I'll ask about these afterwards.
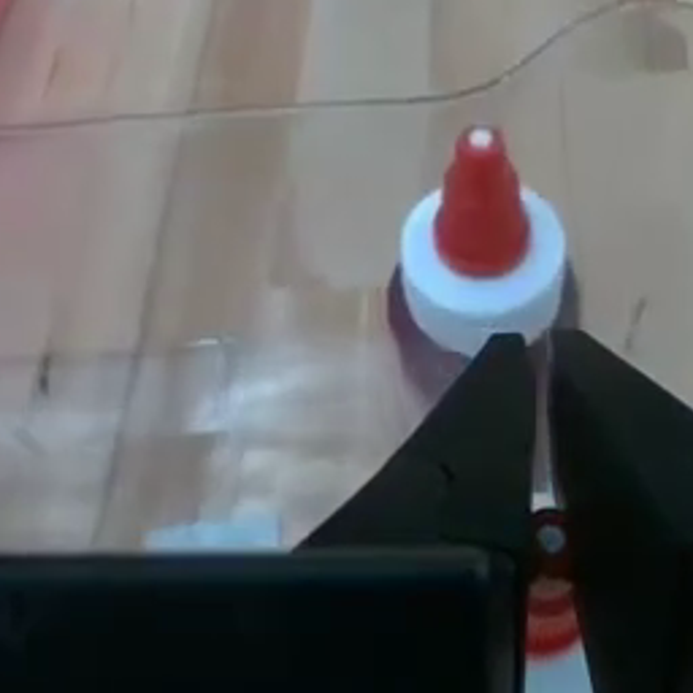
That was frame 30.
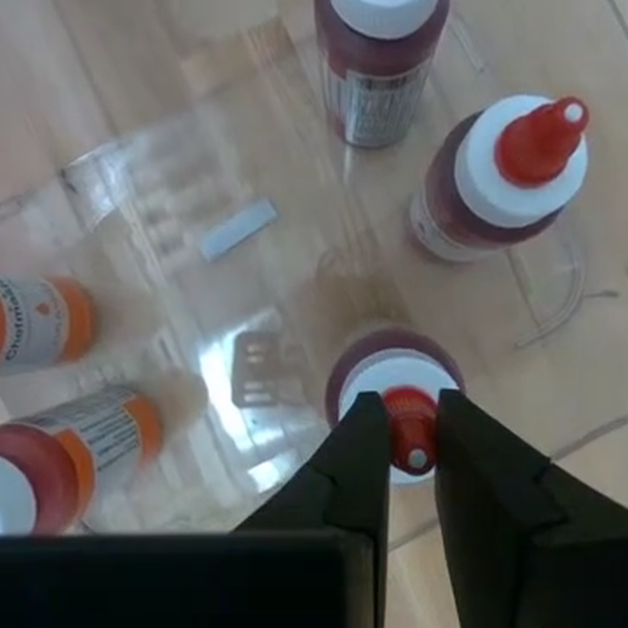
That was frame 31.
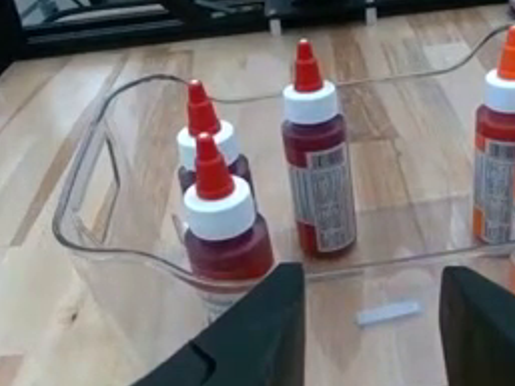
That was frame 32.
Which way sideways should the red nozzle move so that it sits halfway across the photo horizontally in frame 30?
Left.

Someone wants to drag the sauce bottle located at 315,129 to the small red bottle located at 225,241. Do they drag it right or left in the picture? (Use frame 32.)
Left.

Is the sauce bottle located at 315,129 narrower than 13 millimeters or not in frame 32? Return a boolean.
False

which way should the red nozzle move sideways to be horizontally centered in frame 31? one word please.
Left.

